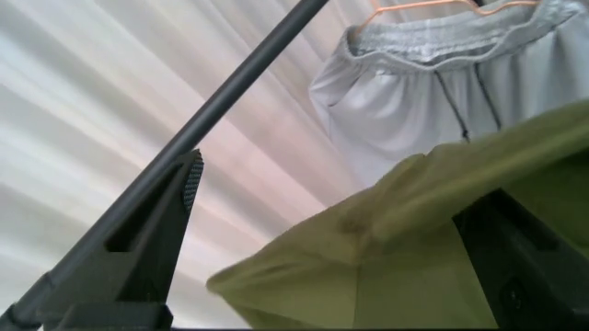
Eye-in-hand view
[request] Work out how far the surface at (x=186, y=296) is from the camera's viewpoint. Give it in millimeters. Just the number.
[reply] 1069
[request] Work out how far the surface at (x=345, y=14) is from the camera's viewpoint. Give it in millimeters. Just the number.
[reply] 1123
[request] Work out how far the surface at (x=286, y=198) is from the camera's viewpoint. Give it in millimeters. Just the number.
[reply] 1203
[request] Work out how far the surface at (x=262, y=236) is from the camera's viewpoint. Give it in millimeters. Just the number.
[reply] 1181
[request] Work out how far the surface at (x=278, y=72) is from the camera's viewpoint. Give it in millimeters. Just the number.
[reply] 1027
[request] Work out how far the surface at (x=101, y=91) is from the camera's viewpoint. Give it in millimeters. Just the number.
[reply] 791
